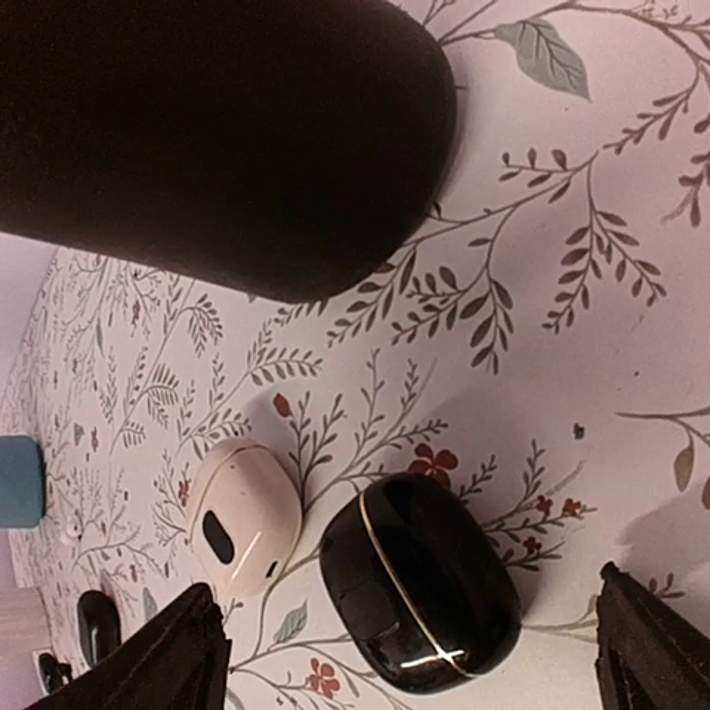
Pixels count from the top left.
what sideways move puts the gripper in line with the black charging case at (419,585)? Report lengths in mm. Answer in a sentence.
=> Lining my fingers up with the black charging case takes a sideways move of 2 mm right.
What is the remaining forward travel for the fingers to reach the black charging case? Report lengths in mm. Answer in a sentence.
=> The approach-axis offset between the TCP and the black charging case is 7 mm.
